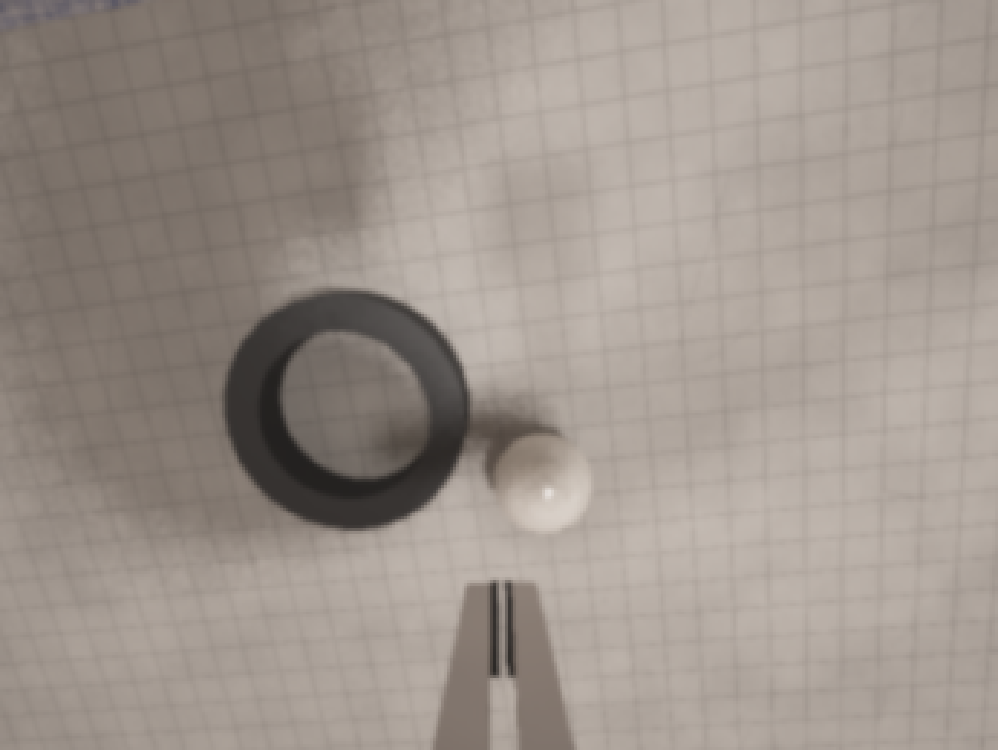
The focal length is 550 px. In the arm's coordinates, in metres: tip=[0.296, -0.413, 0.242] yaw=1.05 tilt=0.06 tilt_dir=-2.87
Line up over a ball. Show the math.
Ball: pixel (543, 483)
Spot straight below the gripper: (512, 411)
Offset right in the image: about 0.014 m
Offset up in the image: about -0.018 m
Image right, in the arm's axes = (cos(yaw), sin(yaw)) = (cos(1.05), sin(1.05)) = (0.498, 0.867)
Image up, in the arm's axes = (-sin(yaw), cos(yaw)) = (-0.867, 0.498)
Move = offset right * image right + offset up * image up = 0.014 * (0.498, 0.867) + (-0.018) * (-0.867, 0.498) = (0.023, 0.003) m
Goal = tip + move = (0.296, -0.413) + (0.023, 0.003) = (0.319, -0.410) m
Length of the move = sqrt(0.023^2 + 0.003^2) = 0.023 m
Lined up before moving (within 0.02 m)? 0.023 >= 0.02, so no
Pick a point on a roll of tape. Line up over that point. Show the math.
Roll of tape: pixel (286, 457)
Spot straight below the gripper: (512, 411)
Offset right in the image: about -0.104 m
Offset up in the image: about -0.016 m
Image right, in the arm's axes = (cos(yaw), sin(yaw)) = (cos(1.05), sin(1.05)) = (0.498, 0.867)
Image up, in the arm's axes = (-sin(yaw), cos(yaw)) = (-0.867, 0.498)
Move = offset right * image right + offset up * image up = -0.104 * (0.498, 0.867) + (-0.016) * (-0.867, 0.498) = (-0.038, -0.098) m
Goal = tip + move = (0.296, -0.413) + (-0.038, -0.098) = (0.258, -0.511) m
Length of the move = sqrt((-0.038)^2 + (-0.098)^2) = 0.105 m
Lined up before moving (within 0.02 m)? 0.105 >= 0.02, so no
